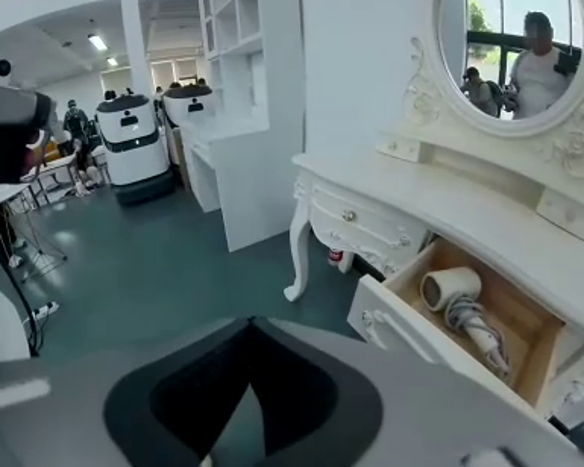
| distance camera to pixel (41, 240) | 1.454 metres |
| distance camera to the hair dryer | 0.401 metres |
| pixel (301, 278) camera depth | 1.104 metres |
